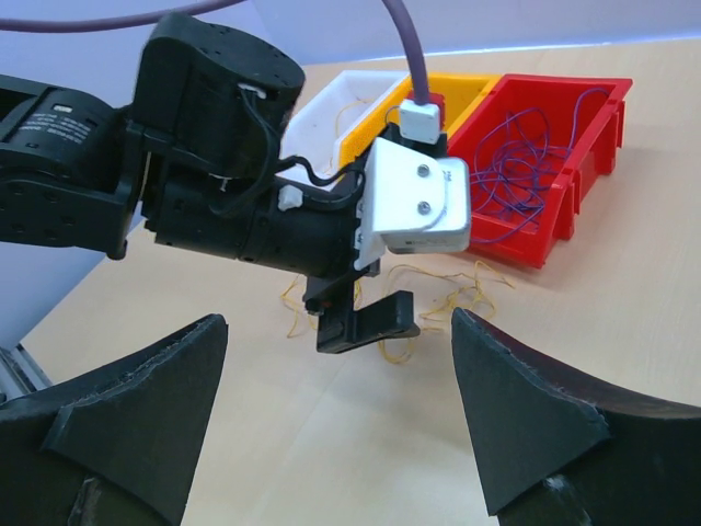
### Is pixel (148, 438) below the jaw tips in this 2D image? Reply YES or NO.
YES.

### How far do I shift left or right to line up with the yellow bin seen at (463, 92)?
13.1 cm right, more or less.

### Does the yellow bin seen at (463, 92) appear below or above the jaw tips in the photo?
The yellow bin seen at (463, 92) appears above the jaw tips in the photo.

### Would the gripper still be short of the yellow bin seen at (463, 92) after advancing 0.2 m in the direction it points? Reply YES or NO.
YES

